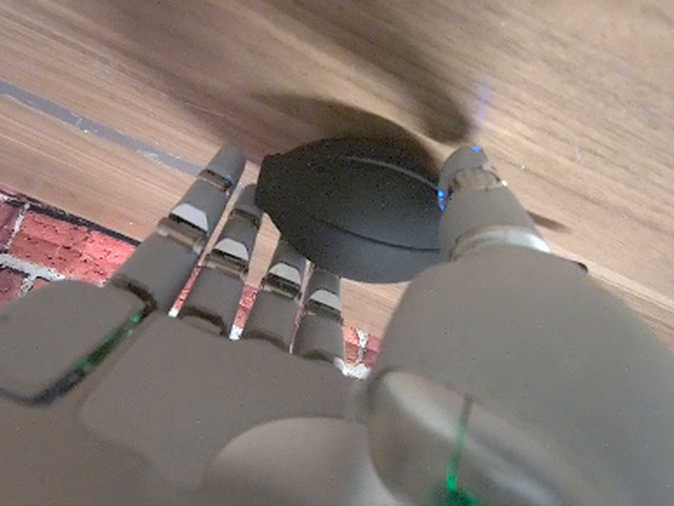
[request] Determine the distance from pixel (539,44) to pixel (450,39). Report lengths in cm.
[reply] The distance is about 2.3 centimeters.
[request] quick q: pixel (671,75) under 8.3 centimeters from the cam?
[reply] nope
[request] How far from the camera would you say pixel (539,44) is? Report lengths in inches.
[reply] Around 4.4 inches.
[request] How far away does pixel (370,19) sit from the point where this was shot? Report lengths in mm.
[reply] The depth is 115 millimeters.
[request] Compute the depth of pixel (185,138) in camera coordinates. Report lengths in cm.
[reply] Around 20.3 centimeters.
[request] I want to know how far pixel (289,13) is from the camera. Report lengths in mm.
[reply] Close to 119 millimeters.
